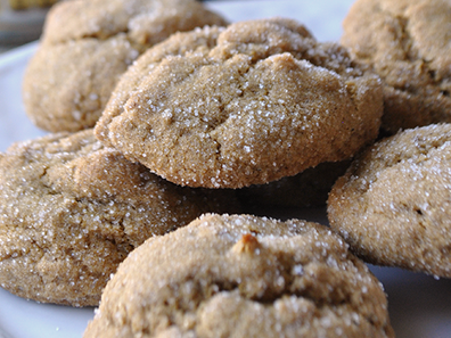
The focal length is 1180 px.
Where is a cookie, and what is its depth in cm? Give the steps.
Pixel: (243, 327)
Endpoints: (85, 331), (388, 324)
Span in pixels = √((388 - 85)² + (331 - 324)²) = 303 px
Real span ≈ 5.5 cm
Distance from the camera = focal length · real span / span in pixels = 1180 · 5.5 / 303 = 21.4 cm
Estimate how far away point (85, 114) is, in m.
0.271
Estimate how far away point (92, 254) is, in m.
0.241
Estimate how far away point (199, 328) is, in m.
0.213
